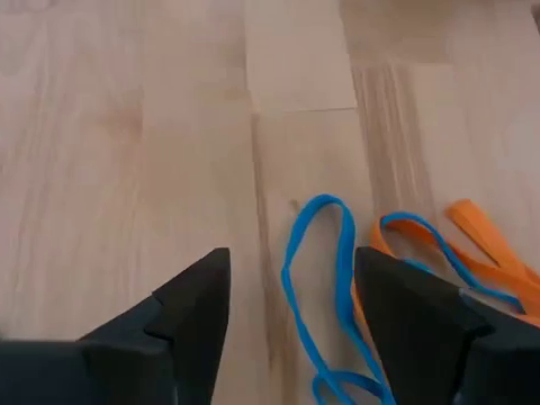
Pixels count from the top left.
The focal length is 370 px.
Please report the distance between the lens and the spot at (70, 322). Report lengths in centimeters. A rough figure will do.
~13 cm
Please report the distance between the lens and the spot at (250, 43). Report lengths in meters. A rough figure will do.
~0.17 m
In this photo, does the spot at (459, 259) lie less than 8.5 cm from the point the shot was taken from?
no
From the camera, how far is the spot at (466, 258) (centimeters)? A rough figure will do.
~14 cm
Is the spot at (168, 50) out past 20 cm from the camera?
no
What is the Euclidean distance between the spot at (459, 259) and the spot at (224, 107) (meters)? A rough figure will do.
~0.11 m
